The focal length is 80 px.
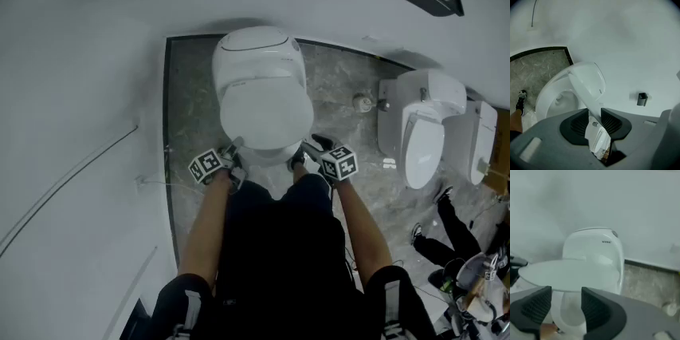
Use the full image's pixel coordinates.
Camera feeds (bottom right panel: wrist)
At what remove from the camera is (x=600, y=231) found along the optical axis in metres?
0.42

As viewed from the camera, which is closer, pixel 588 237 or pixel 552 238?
pixel 588 237

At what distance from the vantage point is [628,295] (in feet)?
2.39

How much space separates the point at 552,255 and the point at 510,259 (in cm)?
84.2

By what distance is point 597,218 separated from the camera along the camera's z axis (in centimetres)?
63.7

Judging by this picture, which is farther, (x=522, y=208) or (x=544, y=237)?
(x=544, y=237)

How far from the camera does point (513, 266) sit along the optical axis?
0.529 ft

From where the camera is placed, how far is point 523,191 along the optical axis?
38.8 cm

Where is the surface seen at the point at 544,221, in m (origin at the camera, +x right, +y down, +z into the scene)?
(-0.580, -0.410, 0.718)

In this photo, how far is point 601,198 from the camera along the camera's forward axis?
1.610 feet

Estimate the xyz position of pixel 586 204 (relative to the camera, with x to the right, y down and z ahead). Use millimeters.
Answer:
(-44, -413, 566)

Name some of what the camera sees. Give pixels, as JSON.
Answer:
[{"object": "lid", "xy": [565, 272]}]

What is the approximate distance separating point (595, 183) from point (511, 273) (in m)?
0.69

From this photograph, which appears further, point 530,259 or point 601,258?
point 530,259

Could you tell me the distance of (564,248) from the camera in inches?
20.44

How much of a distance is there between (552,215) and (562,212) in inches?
7.48

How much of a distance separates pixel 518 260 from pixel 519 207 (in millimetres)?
716

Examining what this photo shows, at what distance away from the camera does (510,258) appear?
0.508 feet
